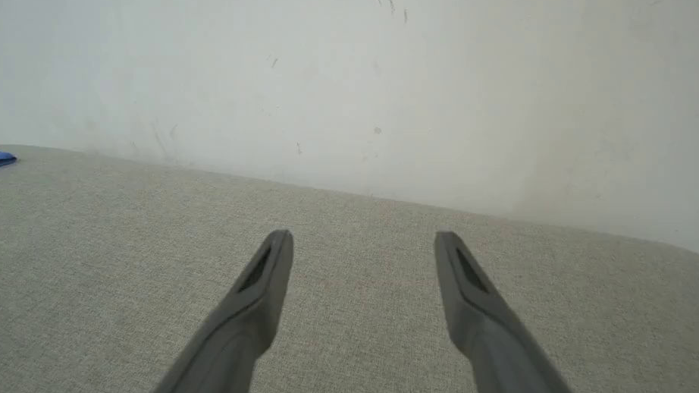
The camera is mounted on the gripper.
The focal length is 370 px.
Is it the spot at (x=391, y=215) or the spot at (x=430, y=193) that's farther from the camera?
The spot at (x=430, y=193) is further away.
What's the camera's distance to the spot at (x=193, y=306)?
Maybe 10.8 in.
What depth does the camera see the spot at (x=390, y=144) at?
It's about 20.9 in away.
